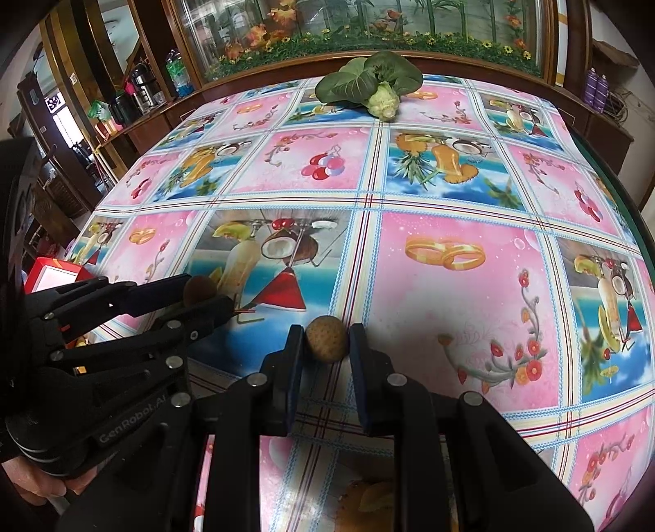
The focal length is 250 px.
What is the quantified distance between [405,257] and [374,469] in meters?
0.121

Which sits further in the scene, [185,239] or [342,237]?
[185,239]

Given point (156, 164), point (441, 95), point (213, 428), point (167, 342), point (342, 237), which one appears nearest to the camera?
point (213, 428)

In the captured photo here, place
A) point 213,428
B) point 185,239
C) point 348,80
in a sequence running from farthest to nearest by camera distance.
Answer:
point 348,80, point 185,239, point 213,428

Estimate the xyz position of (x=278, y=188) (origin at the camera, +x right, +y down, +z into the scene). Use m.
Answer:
(-0.041, -0.073, 0.213)

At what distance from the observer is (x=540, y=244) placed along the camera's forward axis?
0.135 m

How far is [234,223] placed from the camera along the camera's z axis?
0.644 ft

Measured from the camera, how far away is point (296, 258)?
0.164 meters

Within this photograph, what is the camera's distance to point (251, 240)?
0.181 meters

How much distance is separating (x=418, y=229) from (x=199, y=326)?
0.477 ft

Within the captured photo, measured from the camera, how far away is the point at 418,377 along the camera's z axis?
11.0cm

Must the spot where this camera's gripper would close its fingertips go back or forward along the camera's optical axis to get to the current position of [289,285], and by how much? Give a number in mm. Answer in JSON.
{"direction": "forward", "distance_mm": 24}

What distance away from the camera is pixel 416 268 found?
144mm

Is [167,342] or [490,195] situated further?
[490,195]

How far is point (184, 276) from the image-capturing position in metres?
0.154

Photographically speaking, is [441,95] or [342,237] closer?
[342,237]

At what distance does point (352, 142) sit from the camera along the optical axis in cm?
23.9

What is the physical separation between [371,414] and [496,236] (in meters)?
0.149

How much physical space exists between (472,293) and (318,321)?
9.0cm

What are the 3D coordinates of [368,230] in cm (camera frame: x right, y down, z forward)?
(3.0, -2.6, 16.6)

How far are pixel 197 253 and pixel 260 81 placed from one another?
47.03 inches

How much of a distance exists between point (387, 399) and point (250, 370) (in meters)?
0.083

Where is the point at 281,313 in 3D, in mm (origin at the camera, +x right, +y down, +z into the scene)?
(-25, 25, 143)

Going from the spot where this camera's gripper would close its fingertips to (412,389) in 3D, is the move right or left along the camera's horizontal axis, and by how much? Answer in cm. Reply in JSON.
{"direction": "right", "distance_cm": 2.7}

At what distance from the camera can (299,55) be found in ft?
2.781

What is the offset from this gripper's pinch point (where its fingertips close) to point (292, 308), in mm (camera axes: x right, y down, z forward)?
(-20, -14, 15)

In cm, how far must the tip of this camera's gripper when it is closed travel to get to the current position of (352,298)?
2.8
